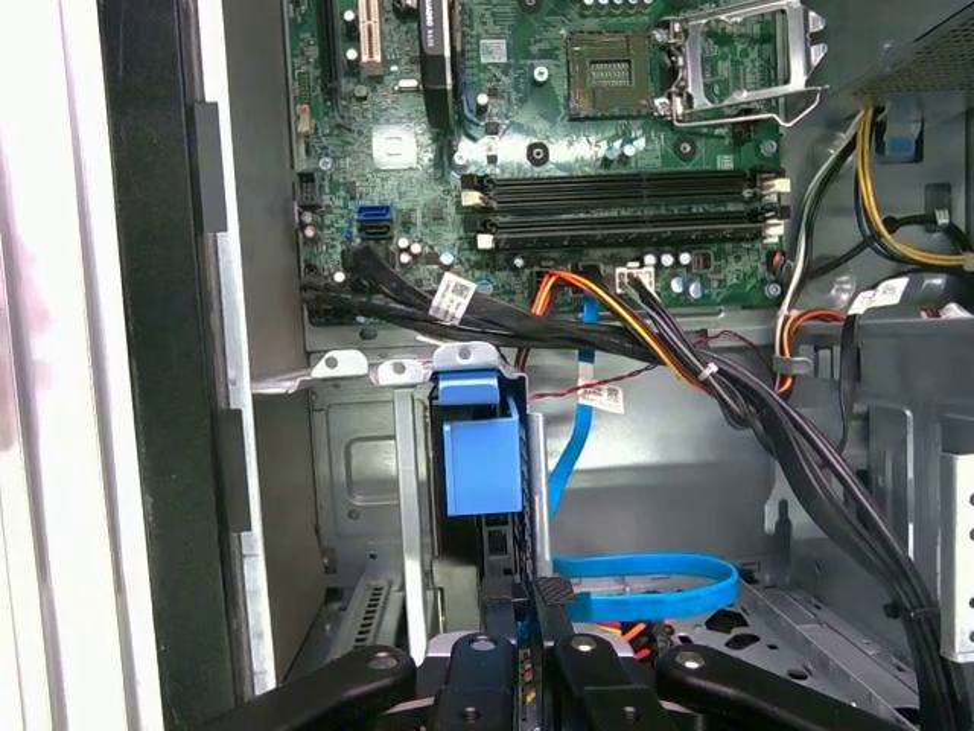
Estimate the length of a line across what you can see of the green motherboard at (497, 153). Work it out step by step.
True size ≈ 24.3 cm
Endpoints: (294, 153), (778, 153)
Apparent size = 778 - 294 = 484 px
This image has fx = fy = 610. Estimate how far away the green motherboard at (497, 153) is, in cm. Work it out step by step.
Distance from the camera = focal length · true size / apparent size = 610 · 24.3 / 484 = 30.6 cm
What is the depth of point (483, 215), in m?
0.30
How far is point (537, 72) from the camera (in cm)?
29.7
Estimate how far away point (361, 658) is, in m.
0.11
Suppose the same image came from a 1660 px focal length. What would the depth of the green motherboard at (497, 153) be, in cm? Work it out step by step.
Distance from the camera = focal length · true size / apparent size = 1660 · 24.3 / 484 = 83.3 cm
